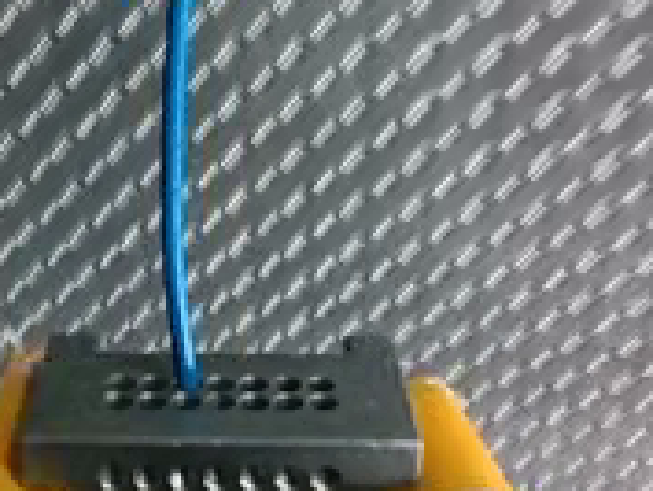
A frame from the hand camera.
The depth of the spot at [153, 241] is 400 millimeters.
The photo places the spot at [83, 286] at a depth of 416 millimeters.
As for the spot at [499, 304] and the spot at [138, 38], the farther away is the spot at [499, 304].
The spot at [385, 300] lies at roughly 412 millimeters from the camera.
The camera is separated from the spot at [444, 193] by 379 millimeters.
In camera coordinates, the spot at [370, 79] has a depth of 351 millimeters.
